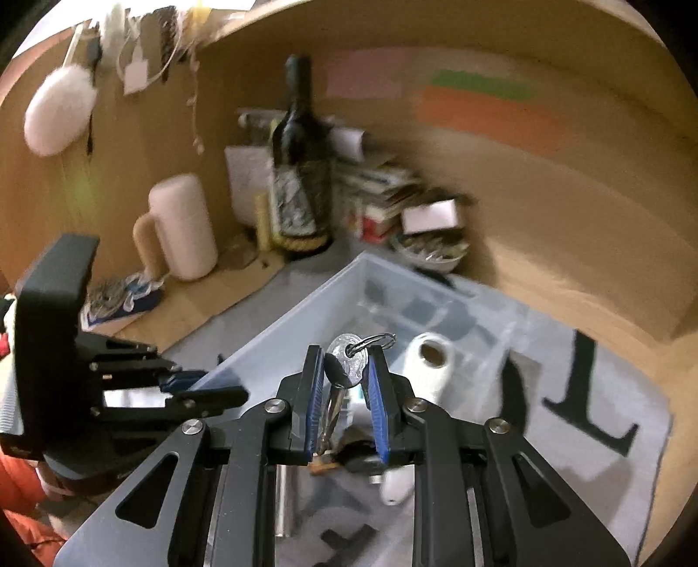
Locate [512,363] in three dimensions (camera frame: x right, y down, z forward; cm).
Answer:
(18.7, 8.2, 24.5)

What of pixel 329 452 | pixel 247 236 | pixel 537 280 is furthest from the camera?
pixel 247 236

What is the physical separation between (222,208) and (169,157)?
0.14 metres

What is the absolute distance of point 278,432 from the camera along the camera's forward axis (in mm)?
70

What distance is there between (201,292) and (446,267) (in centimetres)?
34.3

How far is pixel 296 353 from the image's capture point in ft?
0.77

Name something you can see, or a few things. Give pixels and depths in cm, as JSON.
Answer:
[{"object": "bin", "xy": [306, 313], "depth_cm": 22.3}]

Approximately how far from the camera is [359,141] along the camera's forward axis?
0.936ft

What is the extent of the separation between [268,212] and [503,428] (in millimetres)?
401

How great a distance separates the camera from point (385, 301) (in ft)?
0.93

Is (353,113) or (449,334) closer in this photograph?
(449,334)

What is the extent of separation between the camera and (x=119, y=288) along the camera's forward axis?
11.73 inches

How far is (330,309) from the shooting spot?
0.835 ft

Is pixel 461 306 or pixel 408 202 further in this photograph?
pixel 408 202

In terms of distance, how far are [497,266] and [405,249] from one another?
15.7 centimetres

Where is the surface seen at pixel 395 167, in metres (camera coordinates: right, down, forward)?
(0.079, -0.179, 0.362)

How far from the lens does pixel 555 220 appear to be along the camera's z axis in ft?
0.89

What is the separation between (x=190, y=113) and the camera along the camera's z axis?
291 millimetres
